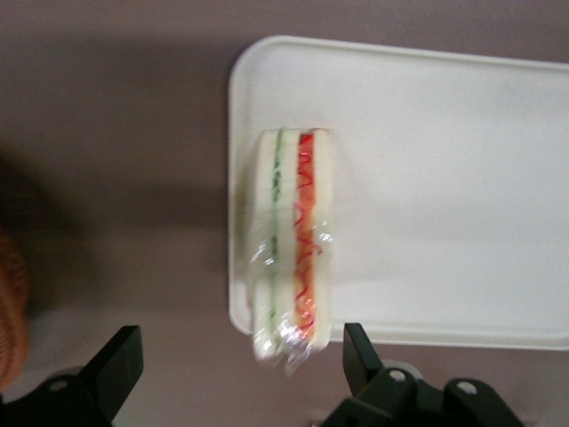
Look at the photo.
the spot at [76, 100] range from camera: 238 mm
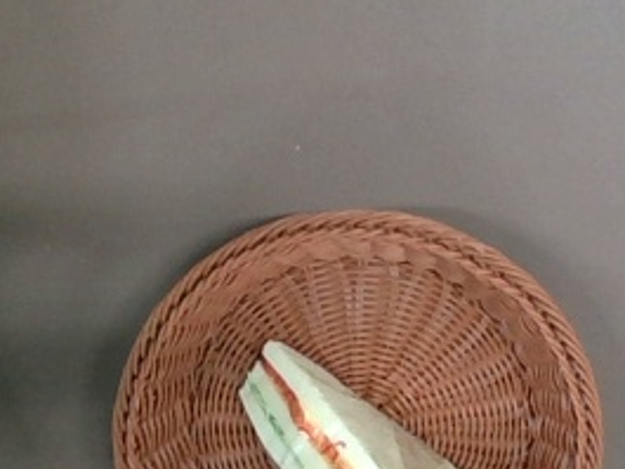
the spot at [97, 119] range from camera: 577 mm
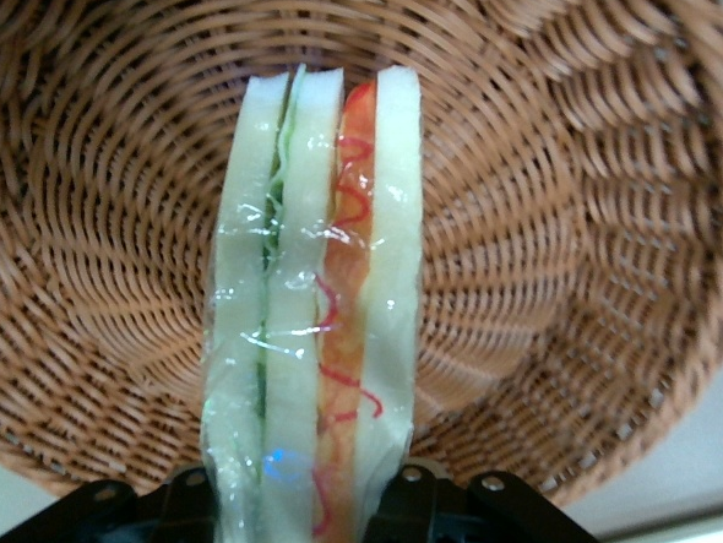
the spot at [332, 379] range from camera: 107 mm
